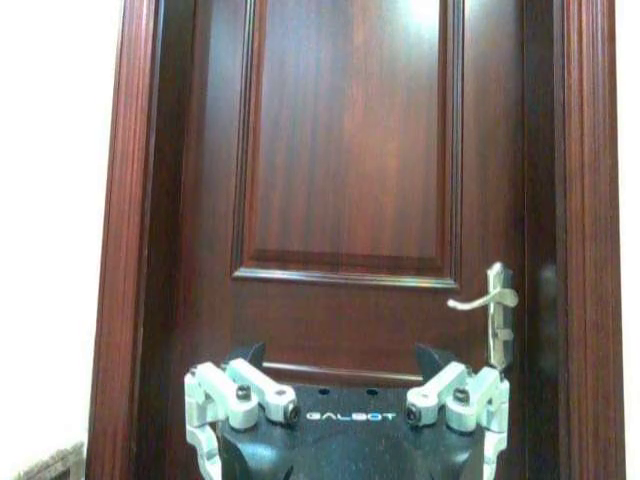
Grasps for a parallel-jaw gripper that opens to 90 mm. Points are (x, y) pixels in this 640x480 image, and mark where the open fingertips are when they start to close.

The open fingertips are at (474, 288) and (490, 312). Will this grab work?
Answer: Yes

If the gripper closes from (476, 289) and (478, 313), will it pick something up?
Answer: Yes

